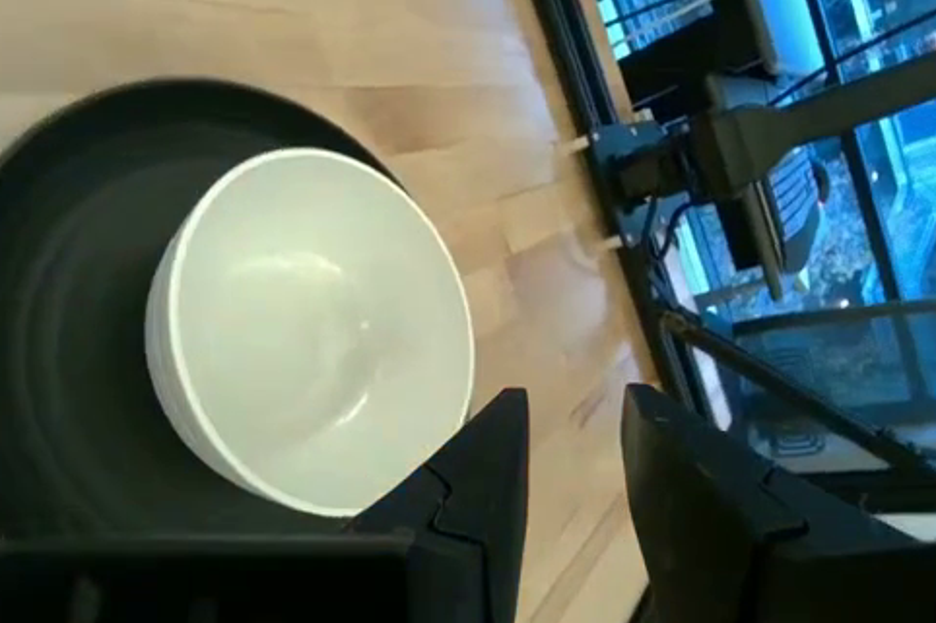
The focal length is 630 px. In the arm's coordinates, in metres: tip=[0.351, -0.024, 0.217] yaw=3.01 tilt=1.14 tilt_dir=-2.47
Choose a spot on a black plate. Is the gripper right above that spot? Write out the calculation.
Black plate: at (68, 460)
Spot straight below the gripper: (41, 479)
Gap right in the picture ≈ 0.008 m
Gap up in the picture ≈ 0.007 m
Picture right, in the arm's axes = (cos(yaw), sin(yaw)) = (cos(3.01), sin(3.01)) = (-0.991, 0.131)
Picture up, in the arm's axes = (-sin(yaw), cos(yaw)) = (-0.131, -0.991)
Move = gap right × picture right + gap up × picture up = 0.008 × (-0.991, 0.131) + 0.007 × (-0.131, -0.991) = (-0.009, -0.006) m
Goal = tip + move = (0.351, -0.024) + (-0.009, -0.006) = (0.342, -0.030) m
Distance to move = √((-0.009)² + (-0.006)²) = 0.011 m
Lined up (within 0.02 m)? 0.011 < 0.02, so yes
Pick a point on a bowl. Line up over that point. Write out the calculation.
Bowl: at (311, 330)
Spot straight below the gripper: (41, 479)
Gap right in the picture ≈ 0.094 m
Gap up in the picture ≈ 0.077 m
Picture right, in the arm's axes = (cos(yaw), sin(yaw)) = (cos(3.01), sin(3.01)) = (-0.991, 0.131)
Picture up, in the arm's axes = (-sin(yaw), cos(yaw)) = (-0.131, -0.991)
Move = gap right × picture right + gap up × picture up = 0.094 × (-0.991, 0.131) + 0.077 × (-0.131, -0.991) = (-0.103, -0.064) m
Goal = tip + move = (0.351, -0.024) + (-0.103, -0.064) = (0.248, -0.088) m
Distance to move = √((-0.103)² + (-0.064)²) = 0.121 m
Lined up to begin with (within 0.02 m)? 0.121 ≥ 0.02, so no
